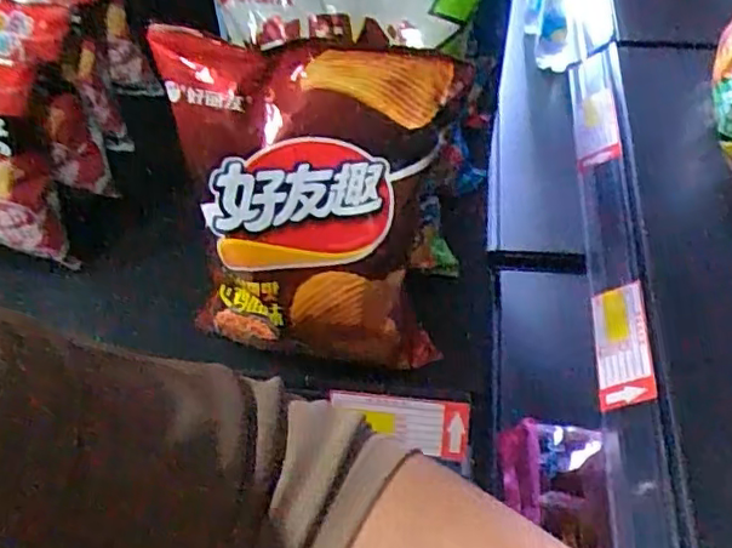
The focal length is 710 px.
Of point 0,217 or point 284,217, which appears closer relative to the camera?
point 284,217

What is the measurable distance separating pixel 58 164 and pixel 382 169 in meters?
0.281

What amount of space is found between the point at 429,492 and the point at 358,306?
0.148m

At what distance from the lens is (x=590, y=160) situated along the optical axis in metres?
0.606

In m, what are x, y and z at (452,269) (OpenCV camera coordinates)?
(0.067, -0.003, 0.545)

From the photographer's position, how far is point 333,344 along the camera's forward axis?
1.469 feet

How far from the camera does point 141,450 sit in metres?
0.283

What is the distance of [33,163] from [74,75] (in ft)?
0.306

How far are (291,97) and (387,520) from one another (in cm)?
21.3

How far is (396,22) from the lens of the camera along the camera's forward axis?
0.424 metres

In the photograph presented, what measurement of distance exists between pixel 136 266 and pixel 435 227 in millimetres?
239

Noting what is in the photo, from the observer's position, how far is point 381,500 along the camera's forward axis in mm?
294

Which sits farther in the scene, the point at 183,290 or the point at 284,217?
the point at 183,290

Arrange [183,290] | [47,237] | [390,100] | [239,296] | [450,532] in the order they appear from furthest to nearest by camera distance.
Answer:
[183,290], [47,237], [239,296], [390,100], [450,532]

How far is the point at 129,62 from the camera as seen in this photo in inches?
24.39

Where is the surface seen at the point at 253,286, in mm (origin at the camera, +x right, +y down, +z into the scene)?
(-67, 8, 423)

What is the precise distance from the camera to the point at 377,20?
1.397 ft

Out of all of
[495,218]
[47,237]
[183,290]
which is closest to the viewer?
[47,237]

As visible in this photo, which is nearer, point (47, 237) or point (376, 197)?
point (376, 197)

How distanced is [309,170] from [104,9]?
12.89 inches

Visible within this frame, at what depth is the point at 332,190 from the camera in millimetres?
380

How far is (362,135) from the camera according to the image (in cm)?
37.1

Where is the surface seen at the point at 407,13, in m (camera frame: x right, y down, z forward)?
(0.025, -0.153, 0.418)
